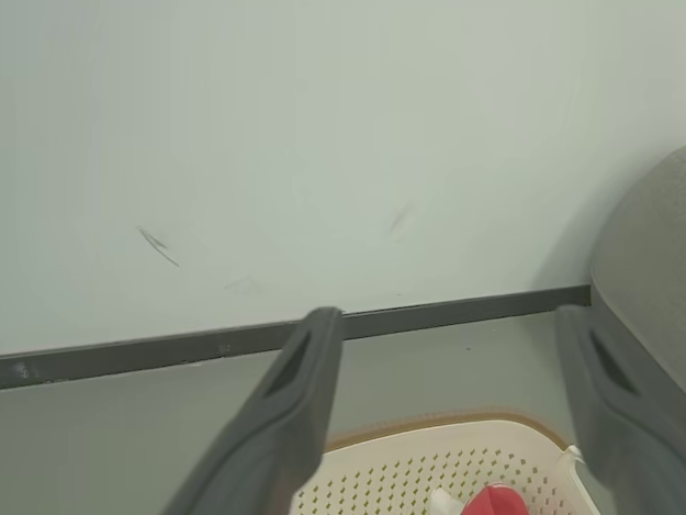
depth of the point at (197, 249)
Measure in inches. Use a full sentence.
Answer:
The estimated depth of the point at (197, 249) from the camera is 23.4 in.
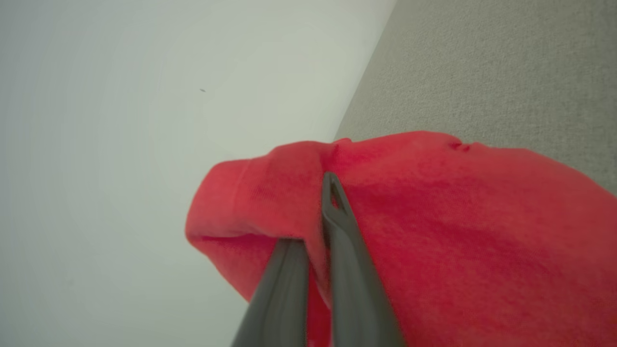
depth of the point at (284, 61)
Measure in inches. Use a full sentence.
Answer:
The estimated depth of the point at (284, 61) from the camera is 17.7 in.
